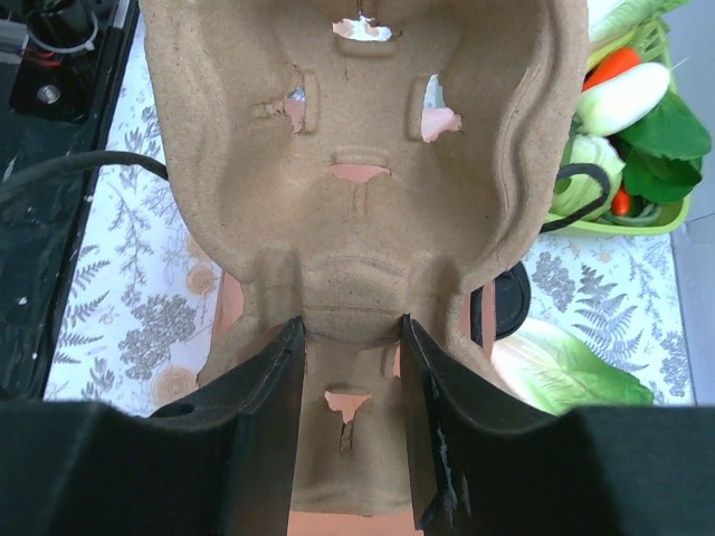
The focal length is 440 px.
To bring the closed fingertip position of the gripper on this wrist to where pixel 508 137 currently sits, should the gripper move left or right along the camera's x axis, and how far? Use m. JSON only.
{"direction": "right", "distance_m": 0.041}

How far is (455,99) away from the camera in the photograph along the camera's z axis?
13.7 cm

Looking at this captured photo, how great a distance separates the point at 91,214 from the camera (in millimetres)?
427

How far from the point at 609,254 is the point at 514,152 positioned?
20.69 inches

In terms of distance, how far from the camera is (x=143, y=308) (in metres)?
0.418

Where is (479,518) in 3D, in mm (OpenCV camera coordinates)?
(17, 34, 61)

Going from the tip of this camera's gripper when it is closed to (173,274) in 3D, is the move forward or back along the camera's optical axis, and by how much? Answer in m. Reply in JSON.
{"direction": "forward", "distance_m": 0.282}

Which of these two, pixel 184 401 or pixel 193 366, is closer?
pixel 184 401

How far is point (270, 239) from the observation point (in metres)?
0.135

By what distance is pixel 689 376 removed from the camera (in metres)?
0.540

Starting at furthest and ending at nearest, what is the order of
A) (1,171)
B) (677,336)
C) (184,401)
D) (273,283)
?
1. (677,336)
2. (1,171)
3. (273,283)
4. (184,401)

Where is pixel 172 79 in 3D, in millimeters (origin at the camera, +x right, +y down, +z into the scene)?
(-42, -43, 98)

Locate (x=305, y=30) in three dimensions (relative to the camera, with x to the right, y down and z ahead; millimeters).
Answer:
(-15, -71, 128)

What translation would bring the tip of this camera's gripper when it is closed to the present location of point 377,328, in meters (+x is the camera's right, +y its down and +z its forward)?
(0.008, -0.001, -0.005)

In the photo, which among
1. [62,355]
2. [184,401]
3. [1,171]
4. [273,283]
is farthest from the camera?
[1,171]

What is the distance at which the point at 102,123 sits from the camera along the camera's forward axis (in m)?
0.454

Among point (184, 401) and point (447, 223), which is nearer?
point (184, 401)

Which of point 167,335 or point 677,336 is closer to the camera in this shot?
point 167,335

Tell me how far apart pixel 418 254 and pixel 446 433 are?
76mm

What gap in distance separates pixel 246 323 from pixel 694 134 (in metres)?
0.536

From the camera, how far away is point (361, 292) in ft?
0.448

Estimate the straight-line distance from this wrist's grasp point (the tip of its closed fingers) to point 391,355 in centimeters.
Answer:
1.8

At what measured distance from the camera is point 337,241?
0.451 feet

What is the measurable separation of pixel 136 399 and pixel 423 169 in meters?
0.365

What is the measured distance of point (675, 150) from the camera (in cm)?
45.4

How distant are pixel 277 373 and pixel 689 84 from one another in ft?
2.492
